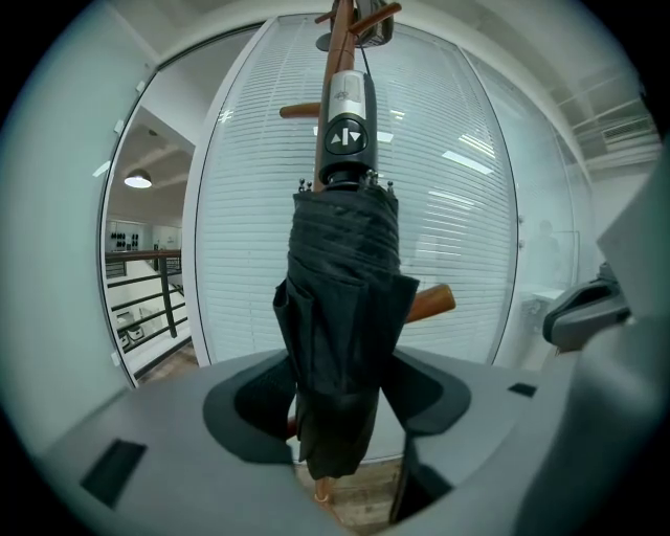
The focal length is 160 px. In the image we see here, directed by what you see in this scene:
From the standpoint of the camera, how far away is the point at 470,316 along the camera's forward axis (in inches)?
16.00

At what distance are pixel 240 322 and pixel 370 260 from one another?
44.7cm

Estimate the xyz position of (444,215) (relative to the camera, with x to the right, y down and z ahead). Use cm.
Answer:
(30.0, -14.5, 37.3)

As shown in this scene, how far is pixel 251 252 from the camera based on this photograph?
368 millimetres

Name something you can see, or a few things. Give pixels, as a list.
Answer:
- folded black umbrella (345,315)

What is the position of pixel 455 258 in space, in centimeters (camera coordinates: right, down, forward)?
(34.2, -2.8, 38.6)

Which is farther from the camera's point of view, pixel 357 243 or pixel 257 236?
pixel 257 236

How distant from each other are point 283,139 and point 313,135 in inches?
3.22

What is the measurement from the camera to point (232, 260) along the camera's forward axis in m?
0.36

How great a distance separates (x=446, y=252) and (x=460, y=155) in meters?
0.32

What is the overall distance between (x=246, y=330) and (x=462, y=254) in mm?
646

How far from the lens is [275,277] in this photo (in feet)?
1.24

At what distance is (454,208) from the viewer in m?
0.37

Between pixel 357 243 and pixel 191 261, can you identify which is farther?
pixel 191 261

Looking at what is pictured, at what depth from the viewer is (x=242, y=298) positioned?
1.237 feet

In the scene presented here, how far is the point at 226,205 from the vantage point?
13.76 inches

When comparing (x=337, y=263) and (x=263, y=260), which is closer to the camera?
(x=337, y=263)

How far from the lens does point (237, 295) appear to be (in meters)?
0.38
